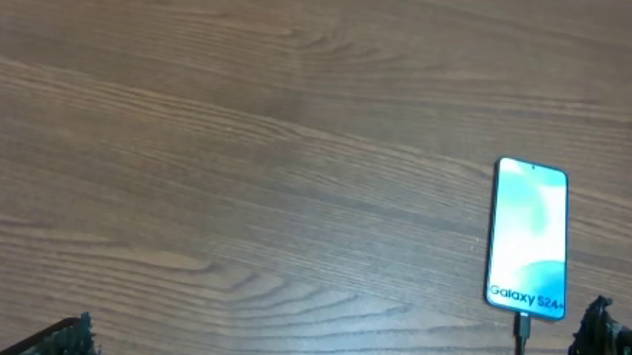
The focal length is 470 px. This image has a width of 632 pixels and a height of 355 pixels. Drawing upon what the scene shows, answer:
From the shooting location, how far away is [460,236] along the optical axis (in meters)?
0.460

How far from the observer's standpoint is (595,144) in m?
0.518

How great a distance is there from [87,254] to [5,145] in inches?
5.70

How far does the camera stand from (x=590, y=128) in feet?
1.728

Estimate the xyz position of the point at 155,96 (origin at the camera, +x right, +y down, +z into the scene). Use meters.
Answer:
(-0.168, -0.085, 0.496)

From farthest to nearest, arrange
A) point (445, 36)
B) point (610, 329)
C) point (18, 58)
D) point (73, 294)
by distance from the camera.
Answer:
point (445, 36), point (18, 58), point (73, 294), point (610, 329)

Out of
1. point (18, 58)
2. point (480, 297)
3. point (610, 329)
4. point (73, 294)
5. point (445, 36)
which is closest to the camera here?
point (610, 329)

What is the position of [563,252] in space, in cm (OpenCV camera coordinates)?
(24.2, 7.4, 45.6)

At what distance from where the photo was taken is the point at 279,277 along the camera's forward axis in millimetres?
430

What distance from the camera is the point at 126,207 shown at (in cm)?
44.4

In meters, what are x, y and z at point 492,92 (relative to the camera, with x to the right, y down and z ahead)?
(0.202, -0.098, 0.536)

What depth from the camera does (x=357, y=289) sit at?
43.1 cm

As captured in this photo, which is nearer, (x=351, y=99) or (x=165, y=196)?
(x=165, y=196)

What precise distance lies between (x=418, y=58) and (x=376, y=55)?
49mm

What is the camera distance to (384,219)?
46.1 centimetres

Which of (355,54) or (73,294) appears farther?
(355,54)

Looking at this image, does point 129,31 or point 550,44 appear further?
point 550,44

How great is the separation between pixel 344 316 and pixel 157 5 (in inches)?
15.98

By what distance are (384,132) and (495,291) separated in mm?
192

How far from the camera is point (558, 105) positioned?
1.759 feet

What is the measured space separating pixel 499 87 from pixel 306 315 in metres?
0.337

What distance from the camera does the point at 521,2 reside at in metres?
0.598

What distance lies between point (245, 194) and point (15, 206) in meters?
0.212
